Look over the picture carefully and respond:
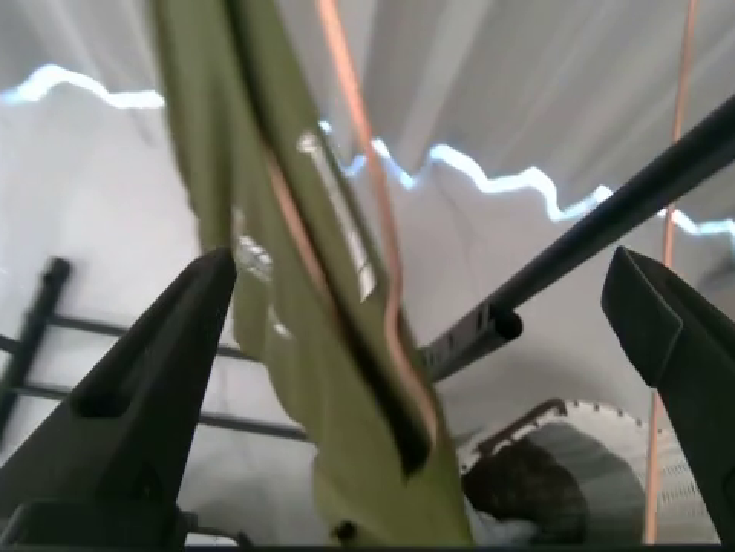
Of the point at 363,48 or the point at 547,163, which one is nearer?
the point at 363,48

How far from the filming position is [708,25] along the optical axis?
0.83 metres

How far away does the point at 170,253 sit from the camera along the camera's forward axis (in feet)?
3.70

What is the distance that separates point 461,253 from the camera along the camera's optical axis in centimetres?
124.1

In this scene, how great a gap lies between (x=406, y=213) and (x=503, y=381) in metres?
0.47

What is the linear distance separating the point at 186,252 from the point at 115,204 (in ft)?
0.66

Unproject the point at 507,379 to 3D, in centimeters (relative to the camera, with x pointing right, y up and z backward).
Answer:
(32.8, -24.1, -114.7)

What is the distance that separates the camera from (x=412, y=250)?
1223 millimetres

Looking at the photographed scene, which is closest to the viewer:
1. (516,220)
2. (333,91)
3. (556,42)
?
(556,42)

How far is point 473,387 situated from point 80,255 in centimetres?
92.3

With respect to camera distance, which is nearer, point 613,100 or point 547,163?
point 613,100

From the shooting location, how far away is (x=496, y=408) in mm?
1118

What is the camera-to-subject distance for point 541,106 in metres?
1.07

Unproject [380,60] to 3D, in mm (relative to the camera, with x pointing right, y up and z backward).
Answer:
(26, 416, -954)

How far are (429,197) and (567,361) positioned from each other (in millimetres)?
532

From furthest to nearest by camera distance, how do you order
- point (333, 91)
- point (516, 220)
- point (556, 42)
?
point (516, 220), point (333, 91), point (556, 42)

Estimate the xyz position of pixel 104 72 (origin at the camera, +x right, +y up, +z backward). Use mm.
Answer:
(-615, 477, -1172)

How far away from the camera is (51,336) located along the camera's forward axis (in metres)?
1.03

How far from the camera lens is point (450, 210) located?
1276 millimetres

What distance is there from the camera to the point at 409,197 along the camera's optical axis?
1.27 m

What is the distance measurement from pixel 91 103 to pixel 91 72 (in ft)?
0.25

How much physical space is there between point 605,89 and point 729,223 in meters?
0.69
